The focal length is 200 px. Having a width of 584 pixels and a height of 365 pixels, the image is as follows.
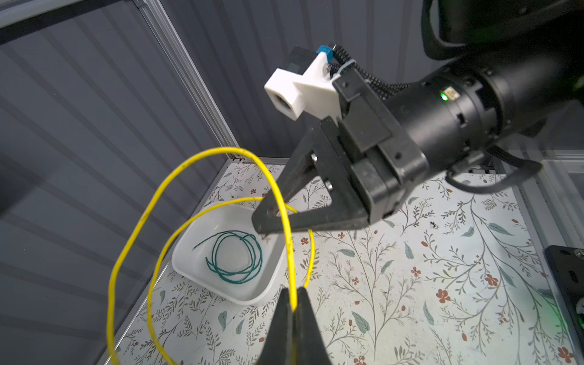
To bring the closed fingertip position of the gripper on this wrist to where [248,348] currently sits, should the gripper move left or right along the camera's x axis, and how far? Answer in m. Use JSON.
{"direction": "left", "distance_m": 0.075}

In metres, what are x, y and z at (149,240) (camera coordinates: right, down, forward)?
(-0.350, 0.133, 0.501)

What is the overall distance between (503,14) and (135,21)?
2.006 ft

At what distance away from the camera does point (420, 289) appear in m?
0.34

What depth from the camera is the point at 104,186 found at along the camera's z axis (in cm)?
41.1

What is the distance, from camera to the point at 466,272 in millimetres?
336

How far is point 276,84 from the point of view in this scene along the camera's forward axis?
16.7cm

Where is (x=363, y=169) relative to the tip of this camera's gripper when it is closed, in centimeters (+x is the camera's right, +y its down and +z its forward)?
(3.5, -5.7, 0.5)

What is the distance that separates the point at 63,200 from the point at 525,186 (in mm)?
853

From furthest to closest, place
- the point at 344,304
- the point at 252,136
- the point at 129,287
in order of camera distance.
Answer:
the point at 252,136 → the point at 129,287 → the point at 344,304

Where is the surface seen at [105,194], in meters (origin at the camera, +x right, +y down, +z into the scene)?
(-0.378, 0.022, 0.413)

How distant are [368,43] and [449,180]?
0.35m

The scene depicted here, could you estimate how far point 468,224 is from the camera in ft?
1.25

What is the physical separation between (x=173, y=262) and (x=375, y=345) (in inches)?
15.43

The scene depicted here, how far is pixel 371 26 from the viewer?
0.36m

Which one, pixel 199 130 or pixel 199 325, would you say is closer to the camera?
pixel 199 325

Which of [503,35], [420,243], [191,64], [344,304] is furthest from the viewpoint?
[191,64]

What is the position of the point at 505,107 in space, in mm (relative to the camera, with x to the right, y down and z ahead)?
(112, -37, 107)

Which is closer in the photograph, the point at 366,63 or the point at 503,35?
the point at 503,35

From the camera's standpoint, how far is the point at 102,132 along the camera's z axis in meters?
0.40

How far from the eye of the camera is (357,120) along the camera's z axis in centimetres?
10.4

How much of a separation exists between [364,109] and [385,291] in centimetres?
34.5

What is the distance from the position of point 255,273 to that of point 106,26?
0.54 metres

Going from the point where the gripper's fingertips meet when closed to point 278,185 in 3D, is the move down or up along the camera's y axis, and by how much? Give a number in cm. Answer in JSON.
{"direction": "up", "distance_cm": 4.9}

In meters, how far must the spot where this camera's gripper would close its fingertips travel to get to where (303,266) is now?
0.34

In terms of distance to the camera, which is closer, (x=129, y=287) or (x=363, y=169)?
(x=363, y=169)

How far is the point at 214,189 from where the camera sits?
2.043ft
